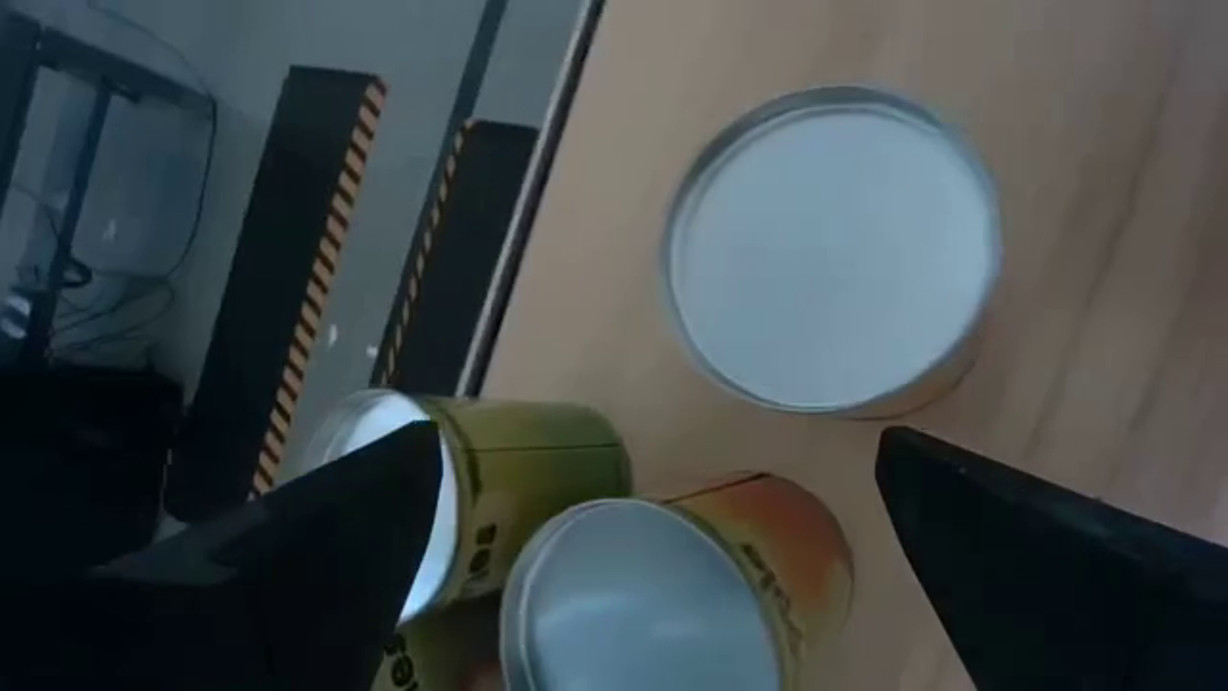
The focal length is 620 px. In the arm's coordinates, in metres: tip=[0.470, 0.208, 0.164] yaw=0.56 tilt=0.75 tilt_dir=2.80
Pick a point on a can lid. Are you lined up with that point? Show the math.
Can lid: pixel (634, 615)
Where the gripper would land if lowered vertically: (821, 471)
Gap right in the picture: about -0.021 m
Gap up in the picture: about -0.032 m
Picture right, in the arm's axes = (cos(yaw), sin(yaw)) = (cos(0.56), sin(0.56)) = (0.847, 0.531)
Picture up, in the arm's axes = (-sin(yaw), cos(yaw)) = (-0.531, 0.847)
Move = gap right * picture right + gap up * picture up = -0.021 * (0.847, 0.531) + (-0.032) * (-0.531, 0.847) = (-0.001, -0.038) m
New position = tip + move = (0.470, 0.208) + (-0.001, -0.038) = (0.469, 0.170) m
Distance to move = sqrt((-0.001)^2 + (-0.038)^2) = 0.038 m
Lined up (within 0.02 m)? 0.038 >= 0.02, so no
